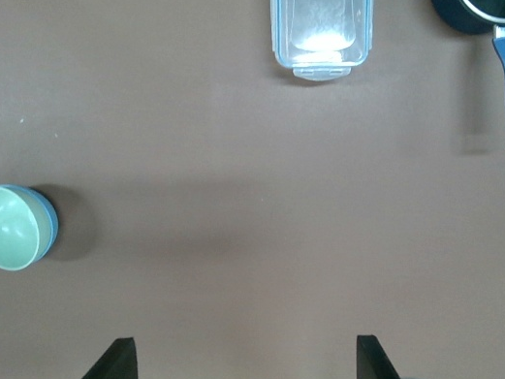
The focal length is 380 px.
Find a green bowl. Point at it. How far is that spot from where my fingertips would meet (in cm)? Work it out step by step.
Where the fingertips would meet: at (247, 343), depth: about 16.4 cm
Green bowl: at (12, 219), depth: about 63.2 cm
Forward = object depth - fingertip depth = 63.2 - 16.4 = 46.8 cm
Right of the fingertips: about -43.1 cm
Down from the fingertips: about -3.8 cm
Straight-line distance = sqrt(forward^2 + right^2 + down^2) = sqrt(46.8^2 + (-43.1)^2 + (-3.8)^2) = 63.7 cm
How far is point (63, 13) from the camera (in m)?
0.58
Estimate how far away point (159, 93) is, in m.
0.61
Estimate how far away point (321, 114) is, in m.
0.62
